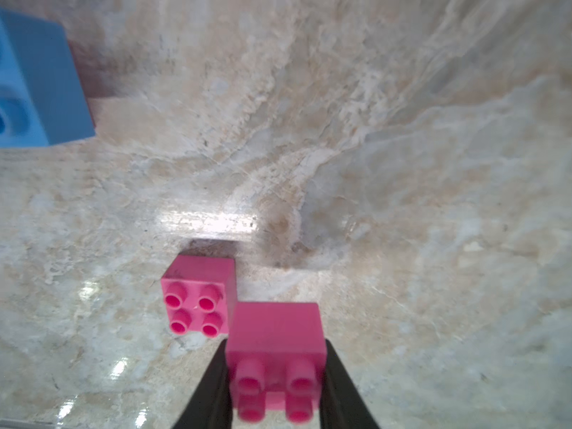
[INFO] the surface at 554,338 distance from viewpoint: 0.14 m
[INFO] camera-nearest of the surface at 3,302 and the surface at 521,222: The surface at 521,222
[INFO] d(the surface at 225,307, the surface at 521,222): 0.14 m
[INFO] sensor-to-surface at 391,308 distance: 0.14 m
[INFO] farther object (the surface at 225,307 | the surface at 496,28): The surface at 225,307
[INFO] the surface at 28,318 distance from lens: 0.16 m
